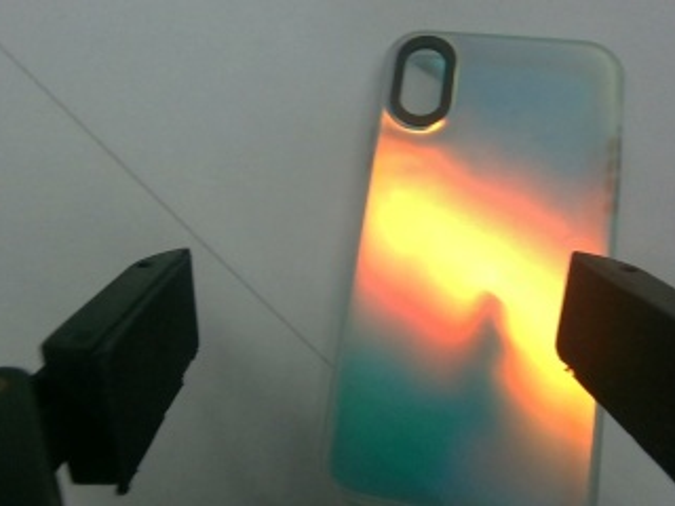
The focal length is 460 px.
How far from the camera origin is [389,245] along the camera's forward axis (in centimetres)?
14.7

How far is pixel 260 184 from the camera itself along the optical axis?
157 mm

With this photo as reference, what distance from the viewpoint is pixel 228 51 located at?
0.554 ft

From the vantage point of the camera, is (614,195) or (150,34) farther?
(150,34)

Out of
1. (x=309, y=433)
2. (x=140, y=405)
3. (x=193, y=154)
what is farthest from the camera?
(x=193, y=154)

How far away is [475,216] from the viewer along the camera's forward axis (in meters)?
0.147

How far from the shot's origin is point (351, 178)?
0.154m

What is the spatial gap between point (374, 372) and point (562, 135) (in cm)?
9.8

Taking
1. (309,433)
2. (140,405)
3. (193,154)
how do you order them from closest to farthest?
(140,405), (309,433), (193,154)

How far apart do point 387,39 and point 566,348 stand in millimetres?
123

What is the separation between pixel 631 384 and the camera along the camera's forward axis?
0.251 ft

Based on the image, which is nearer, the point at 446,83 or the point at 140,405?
the point at 140,405

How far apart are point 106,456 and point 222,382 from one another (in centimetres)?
7.7

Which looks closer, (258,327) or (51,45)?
(258,327)

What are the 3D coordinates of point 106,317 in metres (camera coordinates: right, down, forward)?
(-0.036, 0.010, 0.072)

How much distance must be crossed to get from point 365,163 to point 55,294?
0.376 ft

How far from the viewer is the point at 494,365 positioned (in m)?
0.138

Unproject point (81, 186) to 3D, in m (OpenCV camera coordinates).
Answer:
(-0.092, -0.024, 0.163)

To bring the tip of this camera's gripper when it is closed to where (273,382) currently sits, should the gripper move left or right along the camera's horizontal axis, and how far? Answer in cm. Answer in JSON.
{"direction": "left", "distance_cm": 2.8}

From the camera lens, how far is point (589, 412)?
133 millimetres

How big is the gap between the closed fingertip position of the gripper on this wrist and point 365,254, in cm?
3.5

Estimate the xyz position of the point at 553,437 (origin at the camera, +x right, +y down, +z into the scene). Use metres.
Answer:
(0.063, 0.053, 0.132)

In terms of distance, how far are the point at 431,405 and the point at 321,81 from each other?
0.115 metres

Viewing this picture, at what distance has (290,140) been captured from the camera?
0.159 m

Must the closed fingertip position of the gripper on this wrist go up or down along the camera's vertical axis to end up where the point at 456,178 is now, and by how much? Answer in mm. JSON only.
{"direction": "up", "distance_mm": 31}

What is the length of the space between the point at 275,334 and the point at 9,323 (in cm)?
9.2

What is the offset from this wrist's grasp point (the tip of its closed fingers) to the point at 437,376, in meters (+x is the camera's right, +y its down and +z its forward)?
(0.022, 0.031, 0.026)
